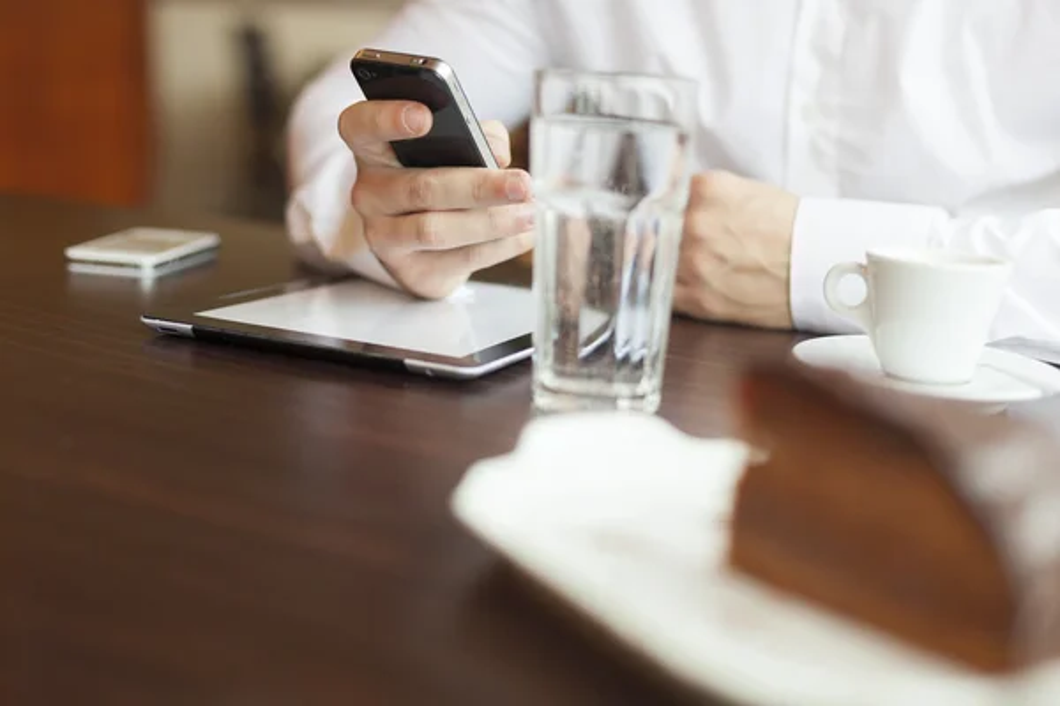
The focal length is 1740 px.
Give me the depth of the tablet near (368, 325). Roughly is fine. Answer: 0.86 metres
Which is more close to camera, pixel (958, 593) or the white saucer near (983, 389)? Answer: Pixel (958, 593)
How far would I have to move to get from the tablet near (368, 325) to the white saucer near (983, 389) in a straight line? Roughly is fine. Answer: 0.29 metres
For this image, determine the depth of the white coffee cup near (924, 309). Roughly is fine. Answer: 0.78 metres
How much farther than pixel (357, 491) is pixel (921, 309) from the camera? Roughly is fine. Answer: 0.14 metres
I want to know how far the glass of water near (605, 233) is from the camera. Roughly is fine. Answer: 0.73 metres
